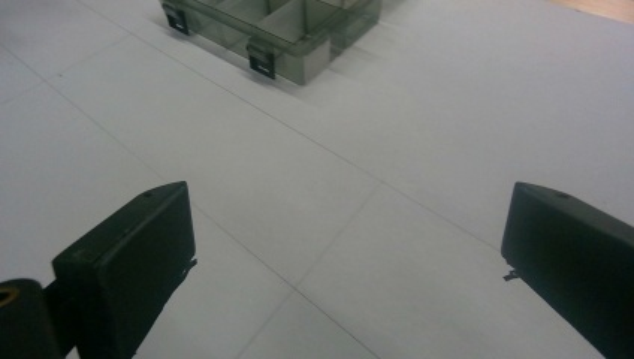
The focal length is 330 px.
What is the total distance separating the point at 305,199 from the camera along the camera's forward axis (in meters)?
0.22

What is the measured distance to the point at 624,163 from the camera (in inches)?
8.98

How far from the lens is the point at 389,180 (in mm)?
227

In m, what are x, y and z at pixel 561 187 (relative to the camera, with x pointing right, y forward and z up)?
(0.167, 0.219, -0.005)

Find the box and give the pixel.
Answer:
(277, 29)

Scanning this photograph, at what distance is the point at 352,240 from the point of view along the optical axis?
0.666 feet

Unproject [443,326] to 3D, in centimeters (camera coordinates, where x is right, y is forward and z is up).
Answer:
(6.9, 17.4, -7.9)

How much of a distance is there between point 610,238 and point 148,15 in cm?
42.3

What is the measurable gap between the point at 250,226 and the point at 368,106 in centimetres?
13.6

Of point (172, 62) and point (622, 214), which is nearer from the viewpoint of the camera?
point (622, 214)

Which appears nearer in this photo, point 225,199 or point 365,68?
point 225,199

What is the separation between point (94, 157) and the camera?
0.25 meters

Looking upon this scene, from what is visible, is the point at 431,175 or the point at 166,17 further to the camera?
the point at 166,17

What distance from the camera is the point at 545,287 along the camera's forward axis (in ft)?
0.27

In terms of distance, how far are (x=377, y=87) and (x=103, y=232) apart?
0.25 metres

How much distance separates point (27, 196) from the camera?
228 mm

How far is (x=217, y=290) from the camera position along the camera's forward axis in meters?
0.19

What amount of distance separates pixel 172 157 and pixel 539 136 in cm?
27.7
